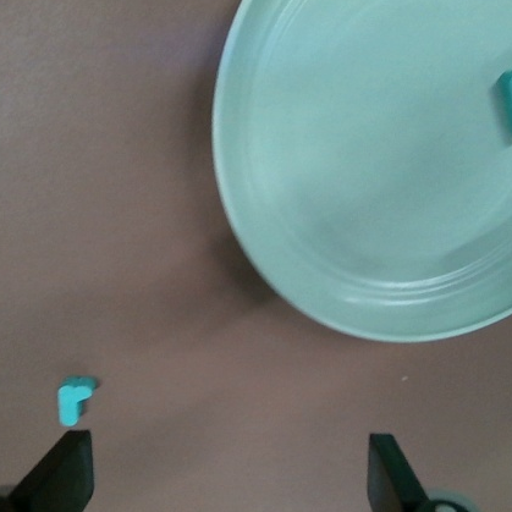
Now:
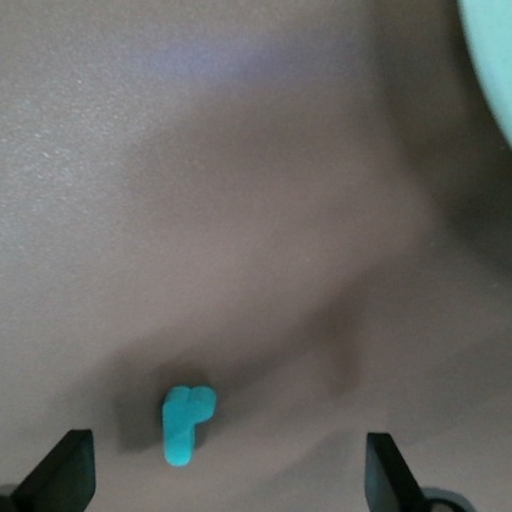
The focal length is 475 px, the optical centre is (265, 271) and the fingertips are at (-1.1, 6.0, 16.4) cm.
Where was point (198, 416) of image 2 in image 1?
[82, 395]
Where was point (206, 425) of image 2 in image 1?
[88, 401]
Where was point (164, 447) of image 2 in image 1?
[59, 414]
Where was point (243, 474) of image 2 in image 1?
[114, 429]
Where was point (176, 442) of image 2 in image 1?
[67, 412]
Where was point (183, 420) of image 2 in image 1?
[72, 399]
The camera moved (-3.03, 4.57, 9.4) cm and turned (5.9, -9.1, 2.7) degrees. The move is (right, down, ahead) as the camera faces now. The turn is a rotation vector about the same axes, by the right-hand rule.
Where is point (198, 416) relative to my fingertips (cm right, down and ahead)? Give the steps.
Match in image 1: (82, 395)
Lens distortion: small
Corrected for the turn = (82, 395) rotated by (-5.9, 9.1, -2.7) degrees = (167, 449)
Shift in y = 449 - 416 = 33 px
Pixels from centre = 449 - 271 = 178 px
Depth = (focal length · move down - pixels from centre · move ahead) / shift = (475 · 4.57 - 178 · 9.4) / 33 = (2170.75 - 1673.2) / 33 = 497.55 / 33 = 15.1 cm
Right of the camera = (x - centre x) · depth / focal length = (198 - 265) · 15.1 / 475 = -2.1 cm
Down from the camera = (y - centre y) · depth / focal length = (416 - 271) · 15.1 / 475 = 4.6 cm
From the fingertips = (right, down, depth) - fingertips = (-2.1, 4.6, 15.1) - (-1.1, 6.0, 16.4) = (-1.0, -1.4, -1.3) cm
Would the fingertips close on that exact spot? maybe
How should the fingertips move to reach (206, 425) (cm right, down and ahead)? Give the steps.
Match in image 1: (88, 401)
Lens distortion: small, but the parallax is too slight for a reliable depth
Depth ≈ 16.1 cm
Right of the camera = (x - centre x) · depth / focal length = (206 - 265) · 16.1 / 475 = -2.0 cm
Down from the camera = (y - centre y) · depth / focal length = (425 - 271) · 16.1 / 475 = 5.2 cm
From the fingertips = (right, down, depth) - fingertips = (-2.0, 5.2, 16.1) - (-1.1, 6.0, 16.4) = (-0.9, -0.8, -0.3) cm
Would the fingertips close on that exact spot? yes
